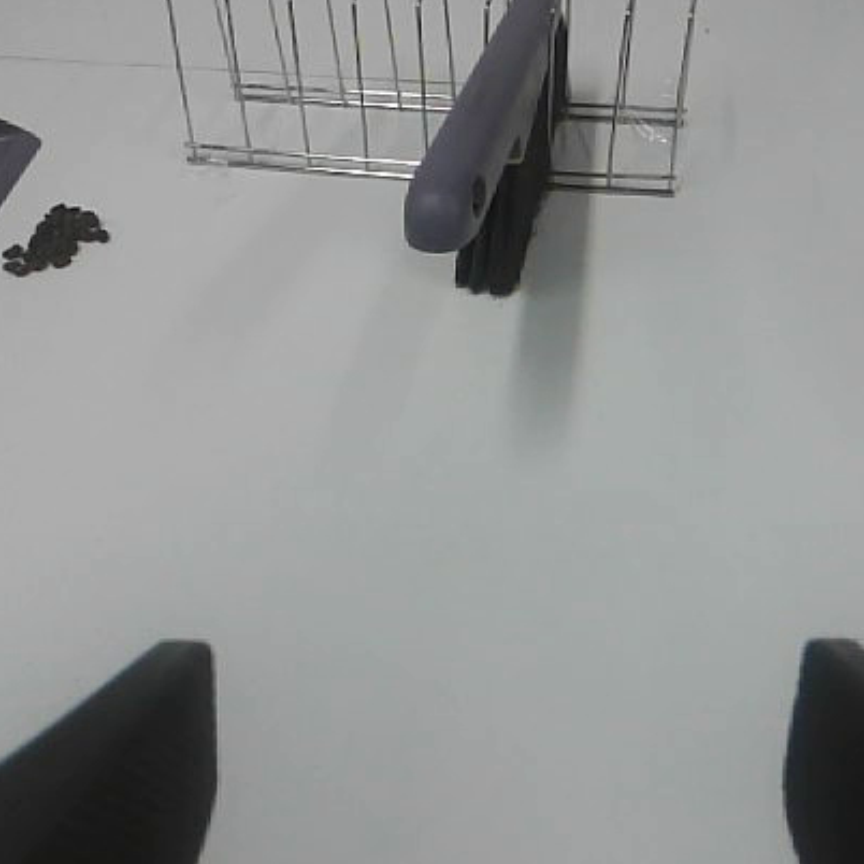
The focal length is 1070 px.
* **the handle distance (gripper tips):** 37 centimeters.
